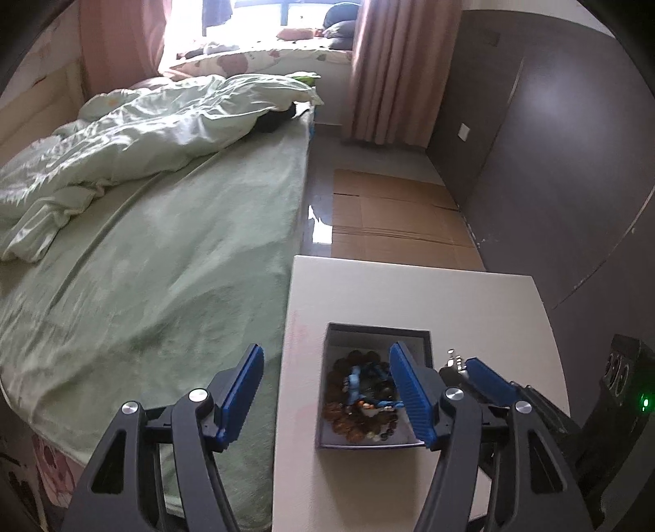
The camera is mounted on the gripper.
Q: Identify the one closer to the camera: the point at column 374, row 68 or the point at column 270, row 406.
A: the point at column 270, row 406
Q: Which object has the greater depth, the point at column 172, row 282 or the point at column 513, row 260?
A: the point at column 513, row 260
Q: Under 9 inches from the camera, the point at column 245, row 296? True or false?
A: false
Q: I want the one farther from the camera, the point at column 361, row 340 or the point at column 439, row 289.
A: the point at column 439, row 289
